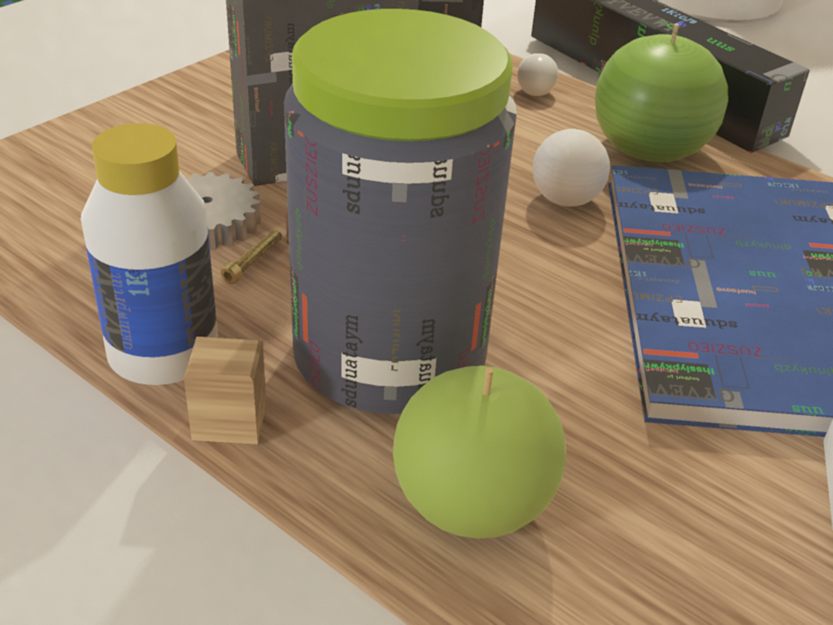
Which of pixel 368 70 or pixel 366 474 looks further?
pixel 366 474

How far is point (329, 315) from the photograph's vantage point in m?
0.379

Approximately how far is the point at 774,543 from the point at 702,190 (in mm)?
223

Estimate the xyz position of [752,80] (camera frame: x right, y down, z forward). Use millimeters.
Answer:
(189, -131, 571)

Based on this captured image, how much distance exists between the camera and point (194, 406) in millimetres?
379

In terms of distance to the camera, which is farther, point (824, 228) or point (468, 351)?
point (824, 228)

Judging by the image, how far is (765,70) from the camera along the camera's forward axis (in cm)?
57.5

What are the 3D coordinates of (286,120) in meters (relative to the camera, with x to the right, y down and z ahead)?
(-0.045, -0.067, 0.352)

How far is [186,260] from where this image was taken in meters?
0.386

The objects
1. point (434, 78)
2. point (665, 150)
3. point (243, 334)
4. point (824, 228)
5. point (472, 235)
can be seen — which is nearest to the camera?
point (434, 78)

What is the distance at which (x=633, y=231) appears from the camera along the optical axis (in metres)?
0.499

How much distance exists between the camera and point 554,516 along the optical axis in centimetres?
37.2

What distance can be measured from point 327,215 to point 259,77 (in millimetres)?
175

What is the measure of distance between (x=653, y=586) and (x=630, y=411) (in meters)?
0.086

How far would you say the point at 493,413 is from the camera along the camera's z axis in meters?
0.334

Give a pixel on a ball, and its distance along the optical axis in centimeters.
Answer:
[571, 168], 50.9 centimeters

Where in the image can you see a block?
[225,390]

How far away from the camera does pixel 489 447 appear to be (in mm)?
328

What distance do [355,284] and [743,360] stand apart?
0.174m
